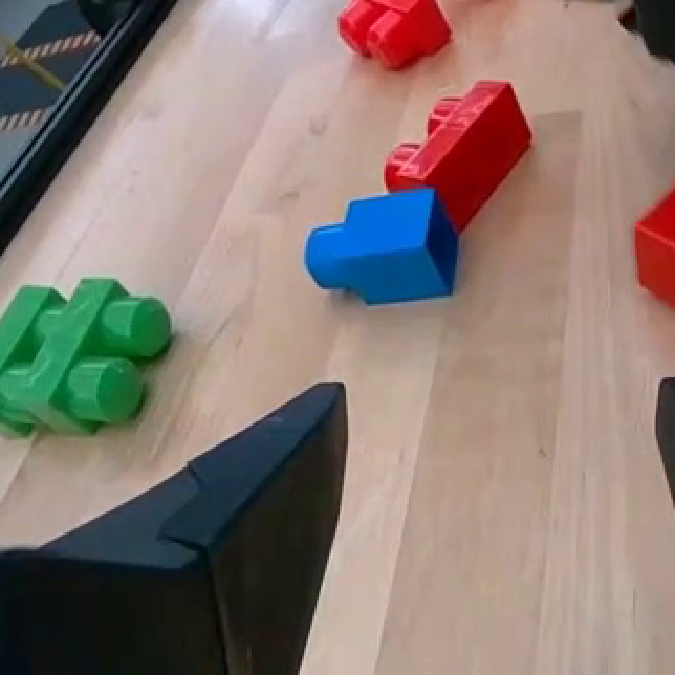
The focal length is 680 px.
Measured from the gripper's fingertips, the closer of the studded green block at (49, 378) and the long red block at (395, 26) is the studded green block.
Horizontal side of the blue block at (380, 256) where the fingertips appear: right
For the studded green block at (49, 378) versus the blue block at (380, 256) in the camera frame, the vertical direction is down.
